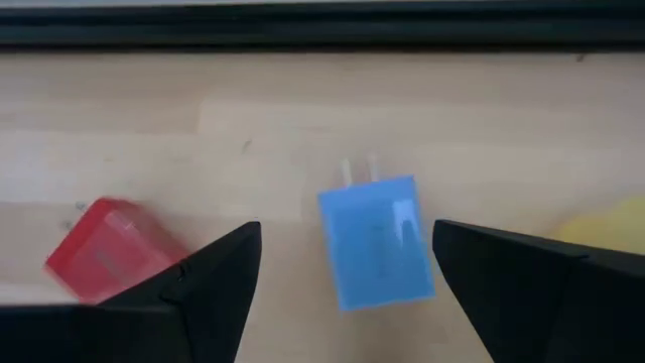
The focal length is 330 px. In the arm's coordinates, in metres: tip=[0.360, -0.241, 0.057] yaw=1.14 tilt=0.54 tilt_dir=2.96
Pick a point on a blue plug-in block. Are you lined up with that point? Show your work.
Blue plug-in block: pixel (370, 213)
Going straight down, the gripper lands at: (356, 235)
Gap right in the image ≈ 0.007 m
Gap up in the image ≈ 0.010 m
Image right, in the arm's axes = (cos(yaw), sin(yaw)) = (cos(1.14), sin(1.14)) = (0.418, 0.909)
Image up, in the arm's axes = (-sin(yaw), cos(yaw)) = (-0.909, 0.418)
Move = gap right · image right + gap up · image up = 0.007 · (0.418, 0.909) + 0.010 · (-0.909, 0.418) = (-0.006, 0.011) m
Target = tip + move = (0.360, -0.241) + (-0.006, 0.011) = (0.354, -0.230) m
Distance to move = √((-0.006)² + 0.011²) = 0.013 m
Lined up (within 0.02 m)? 0.013 < 0.02, so yes
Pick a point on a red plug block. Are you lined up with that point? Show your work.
Red plug block: pixel (117, 248)
Going straight down, the gripper lands at: (356, 235)
Gap right in the image ≈ -0.119 m
Gap up in the image ≈ -0.007 m
Image right, in the arm's axes = (cos(yaw), sin(yaw)) = (cos(1.14), sin(1.14)) = (0.418, 0.909)
Image up, in the arm's axes = (-sin(yaw), cos(yaw)) = (-0.909, 0.418)
Move = gap right · image right + gap up · image up = -0.119 · (0.418, 0.909) + (-0.007) · (-0.909, 0.418) = (-0.043, -0.111) m
Target = tip + move = (0.360, -0.241) + (-0.043, -0.111) = (0.317, -0.352) m
Distance to move = √((-0.043)² + (-0.111)²) = 0.119 m
Lined up (within 0.02 m)? 0.119 ≥ 0.02, so no
